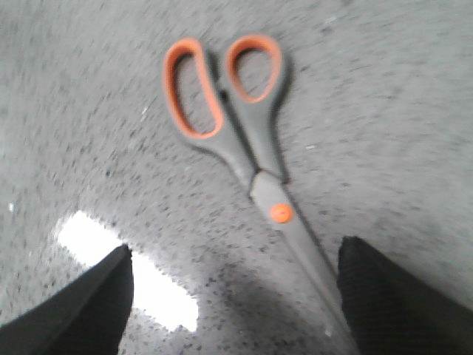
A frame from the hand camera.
Prompt: How far off is the scissors @ column 242, row 138 from whoever took this picture? No need to be exact.
Response: 195 mm

Prompt: In the gripper frame, how far must I translate up or down so I'm aligned with the scissors @ column 242, row 138? No need to be exact.
Response: up by 18 mm

Prompt: What's the sideways correction so the jaws line up with the scissors @ column 242, row 138? No need to be exact.
Response: right by 2 mm

